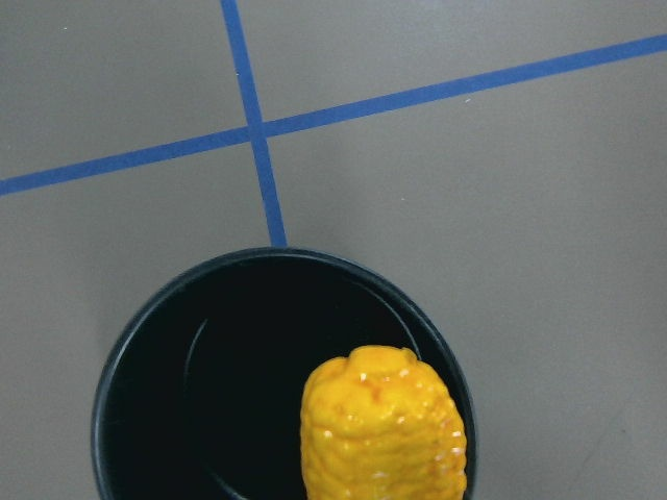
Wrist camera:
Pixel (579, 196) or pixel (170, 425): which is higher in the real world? pixel (170, 425)
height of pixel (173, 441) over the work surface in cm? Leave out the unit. 2.6
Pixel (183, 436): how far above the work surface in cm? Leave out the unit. 1.5
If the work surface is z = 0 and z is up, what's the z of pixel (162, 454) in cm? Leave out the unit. 3.9
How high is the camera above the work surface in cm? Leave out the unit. 30.0
